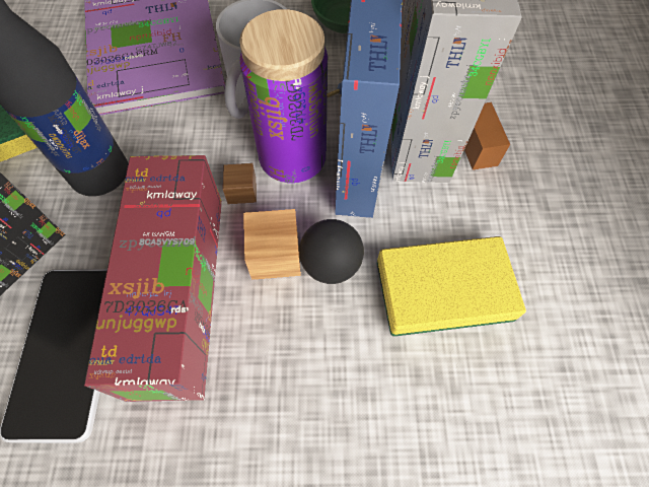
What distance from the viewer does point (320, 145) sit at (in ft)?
1.456

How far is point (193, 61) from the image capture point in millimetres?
535

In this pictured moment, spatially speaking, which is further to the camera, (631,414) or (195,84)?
(195,84)

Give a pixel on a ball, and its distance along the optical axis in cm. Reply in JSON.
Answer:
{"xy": [331, 251], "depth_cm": 38.5}

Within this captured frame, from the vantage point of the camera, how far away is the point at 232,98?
450 millimetres

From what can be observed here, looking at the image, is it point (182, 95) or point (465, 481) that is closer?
point (465, 481)

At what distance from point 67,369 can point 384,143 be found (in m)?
0.313

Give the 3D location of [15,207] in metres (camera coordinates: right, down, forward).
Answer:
(-0.252, -0.029, 0.386)

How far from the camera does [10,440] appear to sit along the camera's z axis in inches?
14.30

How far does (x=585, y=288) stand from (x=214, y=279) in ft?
1.105

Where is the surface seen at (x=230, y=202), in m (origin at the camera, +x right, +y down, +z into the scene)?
(-0.092, -0.040, 0.463)

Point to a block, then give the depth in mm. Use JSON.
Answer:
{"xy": [487, 140], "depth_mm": 459}

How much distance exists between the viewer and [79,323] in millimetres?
404

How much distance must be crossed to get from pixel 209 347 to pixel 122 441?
0.314ft

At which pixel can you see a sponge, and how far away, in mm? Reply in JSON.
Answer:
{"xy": [448, 286], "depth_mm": 403}

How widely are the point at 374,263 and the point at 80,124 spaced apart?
280mm

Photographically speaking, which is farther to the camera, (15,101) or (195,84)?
(195,84)

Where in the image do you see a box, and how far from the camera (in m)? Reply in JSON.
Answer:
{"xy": [159, 283], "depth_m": 0.348}

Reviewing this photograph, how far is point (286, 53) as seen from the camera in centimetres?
34.8

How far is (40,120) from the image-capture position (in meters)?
0.371

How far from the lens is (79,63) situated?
1.803 feet
